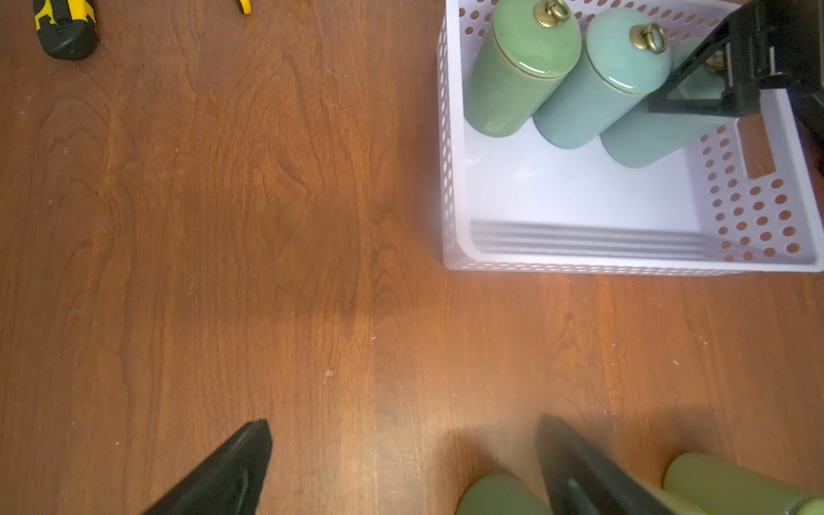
**Question:** To line up the gripper with the green canister located at (530, 45), which way, right or left, should the green canister located at (530, 45) be moved in the camera's view?
A) left B) right
**Answer:** A

**Question:** For someone standing in front of the camera and facing it, is the blue-grey tea canister located at (622, 68) to their right or left?
A) left B) right
**Answer:** A

